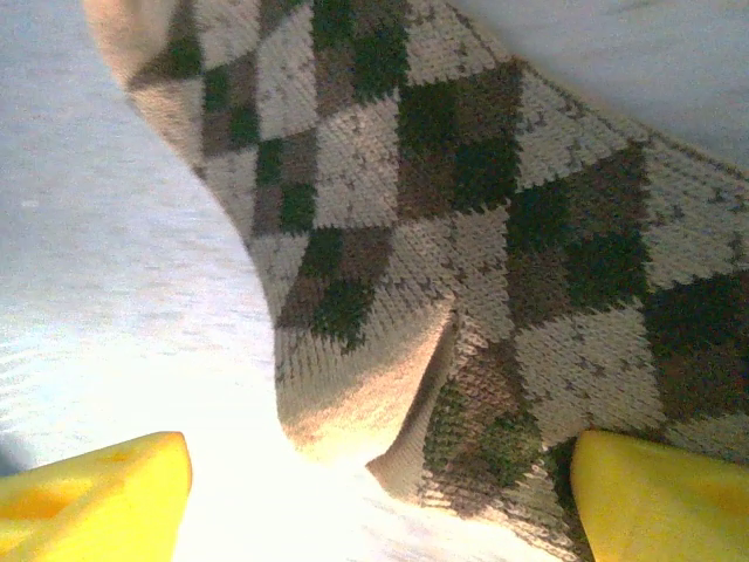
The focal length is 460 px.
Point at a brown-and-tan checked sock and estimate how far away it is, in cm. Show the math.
Pixel: (503, 269)
Opposite edges: (296, 445), (515, 56)
Apparent size = sqrt((515 - 296)**2 + (445 - 56)**2) = 446 px
Actual size ~ 9.2 cm
Distance = focal length * actual size / apparent size = 460 * 9.2 / 446 = 9.5 cm
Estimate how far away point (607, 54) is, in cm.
7.7
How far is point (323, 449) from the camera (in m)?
0.10
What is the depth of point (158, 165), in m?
0.17
